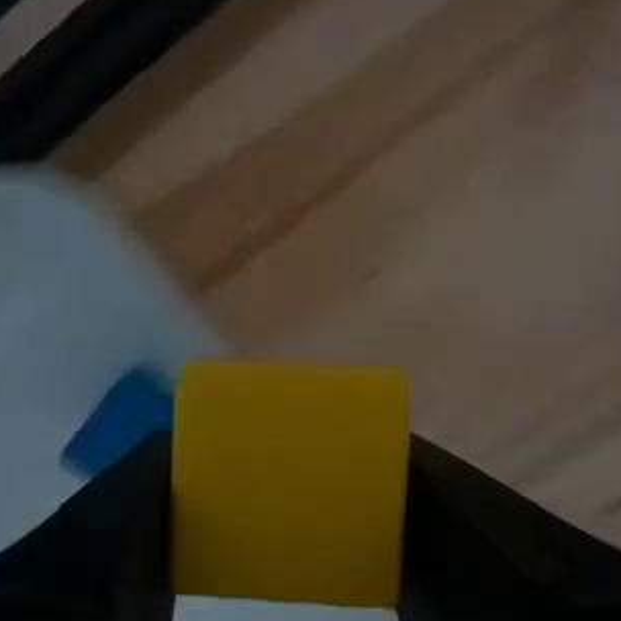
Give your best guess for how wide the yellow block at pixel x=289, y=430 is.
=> Maybe 1.1 inches.
